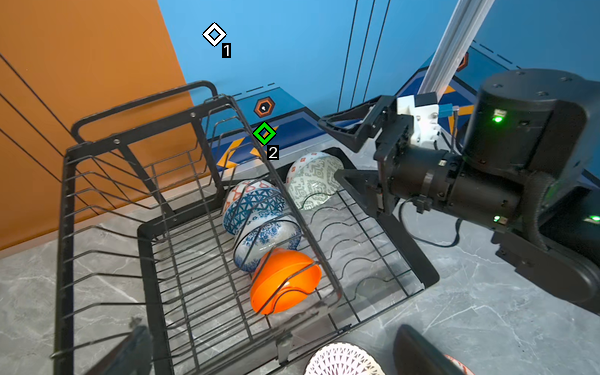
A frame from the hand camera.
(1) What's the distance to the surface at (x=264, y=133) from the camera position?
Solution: 0.575 m
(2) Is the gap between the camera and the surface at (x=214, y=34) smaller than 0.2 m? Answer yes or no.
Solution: No
